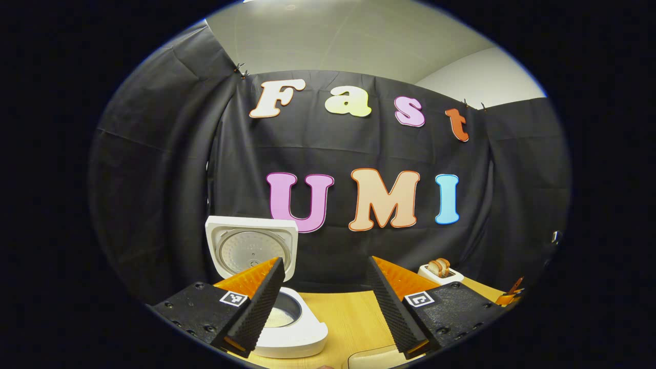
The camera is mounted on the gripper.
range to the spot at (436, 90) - 1390mm.
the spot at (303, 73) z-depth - 772mm.
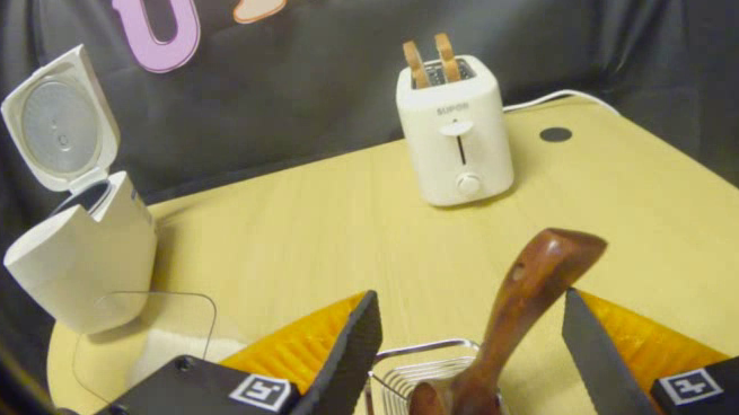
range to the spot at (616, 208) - 360mm.
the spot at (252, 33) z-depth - 660mm.
